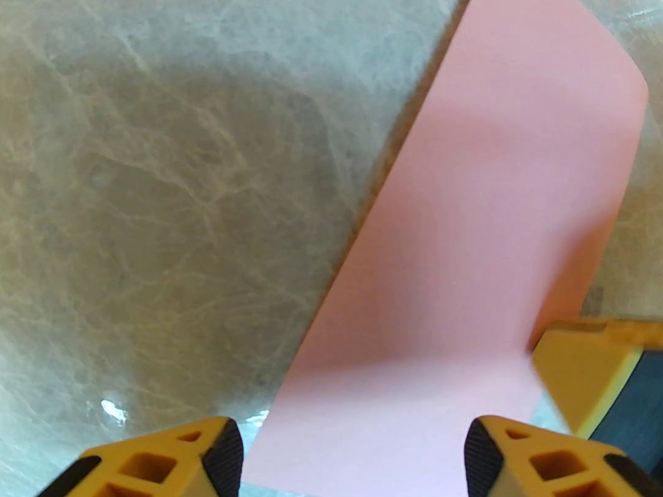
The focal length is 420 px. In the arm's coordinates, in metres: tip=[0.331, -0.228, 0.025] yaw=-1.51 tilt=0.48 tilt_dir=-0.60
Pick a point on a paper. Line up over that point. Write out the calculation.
Paper: at (490, 205)
Going straight down, the gripper lands at: (301, 387)
Error right in the picture ≈ 0.057 m
Error up in the picture ≈ 0.050 m
Picture right, in the arm's axes = (cos(yaw), sin(yaw)) = (cos(-1.51), sin(-1.51)) = (0.061, -0.998)
Picture up, in the arm's axes = (-sin(yaw), cos(yaw)) = (0.998, 0.061)
Move = error right × picture right + error up × picture up = 0.057 × (0.061, -0.998) + 0.050 × (0.998, 0.061) = (0.053, -0.054) m
Goal = tip + move = (0.331, -0.228) + (0.053, -0.054) = (0.384, -0.282) m
Length of the move = √(0.053² + (-0.054)²) = 0.076 m
Lined up before the move (within 0.02 m)? 0.076 ≥ 0.02, so no
